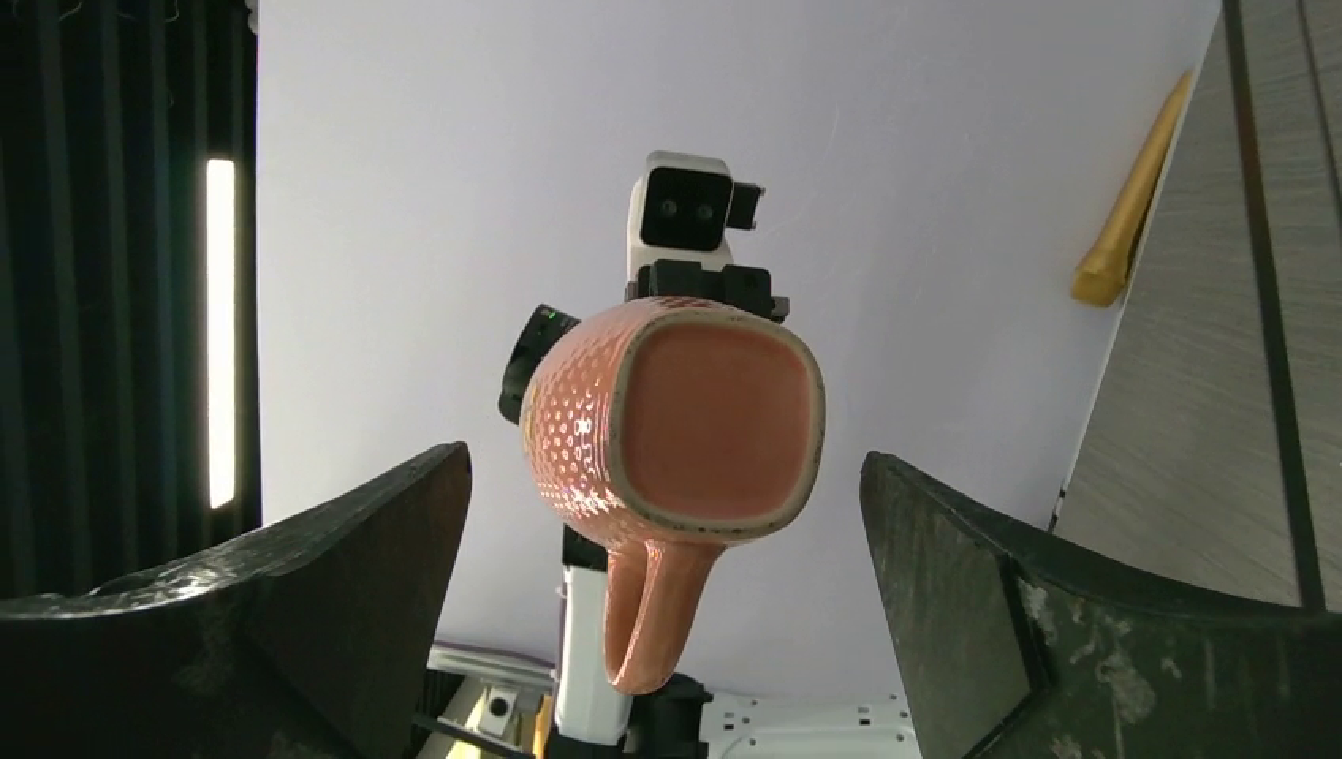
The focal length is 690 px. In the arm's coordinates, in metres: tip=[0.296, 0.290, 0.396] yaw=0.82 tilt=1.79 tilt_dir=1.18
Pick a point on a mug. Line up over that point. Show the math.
Mug: at (673, 402)
Spot straight below the gripper: (660, 458)
Error right in the picture ≈ 0.011 m
Error up in the picture ≈ -0.007 m (measured in the arm's xy plane; from this camera angle, the point appears above the landing spot)
Picture right, in the arm's axes = (cos(yaw), sin(yaw)) = (cos(0.82), sin(0.82)) = (0.682, 0.731)
Picture up, in the arm's axes = (-sin(yaw), cos(yaw)) = (-0.731, 0.682)
Move = error right · picture right + error up · picture up = 0.011 · (0.682, 0.731) + (-0.007) · (-0.731, 0.682) = (0.013, 0.003) m
New position = tip + move = (0.296, 0.290) + (0.013, 0.003) = (0.309, 0.293) m
Length of the move = √(0.013² + 0.003²) = 0.013 m
Lined up before moving (within 0.02 m)? 0.013 < 0.02, so yes
